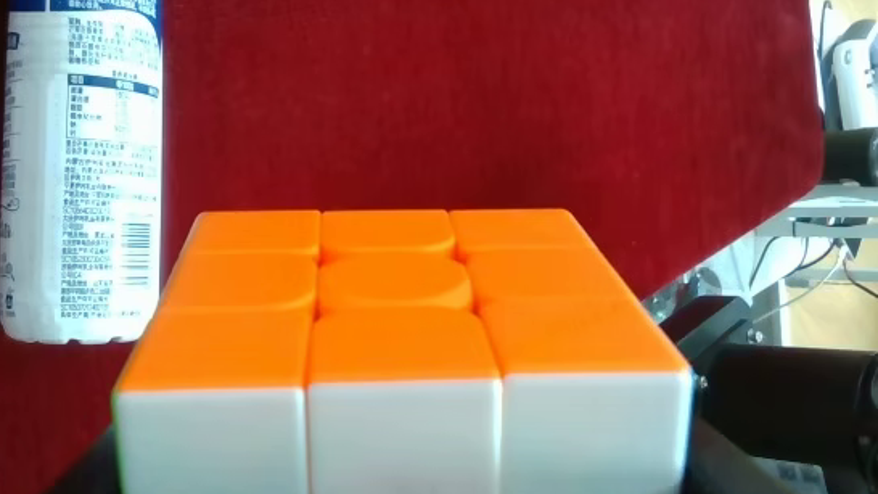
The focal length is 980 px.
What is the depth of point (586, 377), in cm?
8.9
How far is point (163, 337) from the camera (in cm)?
9.7
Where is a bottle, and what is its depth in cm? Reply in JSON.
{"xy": [82, 110], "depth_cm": 30.5}
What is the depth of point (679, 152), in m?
0.655
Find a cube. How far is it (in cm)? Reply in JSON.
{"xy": [404, 417], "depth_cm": 8.8}
